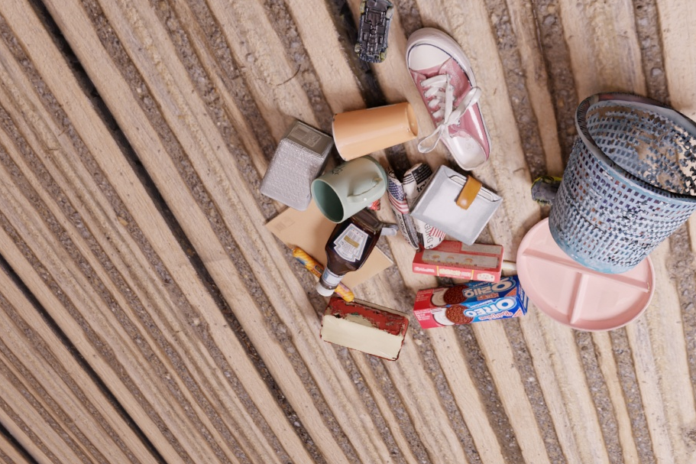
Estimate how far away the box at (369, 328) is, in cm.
139.9
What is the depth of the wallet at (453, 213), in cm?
116.0
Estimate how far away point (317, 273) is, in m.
1.35
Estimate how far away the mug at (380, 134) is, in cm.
111.7
